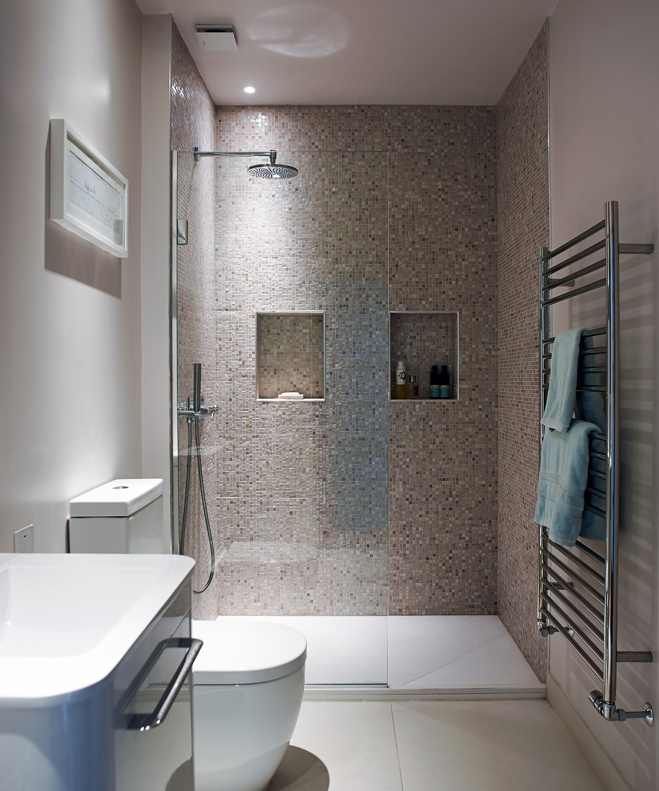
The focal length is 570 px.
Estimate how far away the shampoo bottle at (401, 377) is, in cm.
295.9
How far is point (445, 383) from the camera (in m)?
2.98
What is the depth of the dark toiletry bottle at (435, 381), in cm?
297.7
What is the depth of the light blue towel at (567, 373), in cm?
181.3
